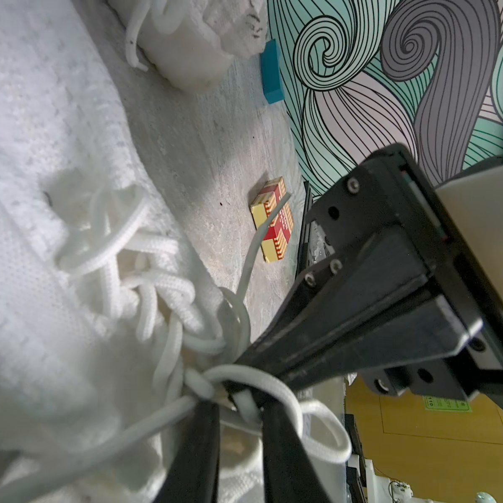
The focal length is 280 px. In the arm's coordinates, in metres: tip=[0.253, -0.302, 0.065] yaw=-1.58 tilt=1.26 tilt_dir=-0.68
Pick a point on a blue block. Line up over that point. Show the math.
Blue block: at (271, 76)
Spot straight below the gripper: (239, 416)
Gap right in the image ~ 0.187 m
Gap up in the image ~ 0.392 m
Image right, in the arm's axes = (cos(yaw), sin(yaw)) = (cos(-1.58), sin(-1.58)) = (-0.009, -1.000)
Image up, in the arm's axes = (-sin(yaw), cos(yaw)) = (1.000, -0.009)
Move = gap right * image right + gap up * image up = 0.187 * (-0.009, -1.000) + 0.392 * (1.000, -0.009) = (0.390, -0.191) m
New position = tip + move = (0.253, -0.302) + (0.390, -0.191) = (0.643, -0.493) m
Length of the move = sqrt(0.390**2 + (-0.191)**2) = 0.434 m
Lined up before moving (within 0.02 m)? 0.434 >= 0.02, so no
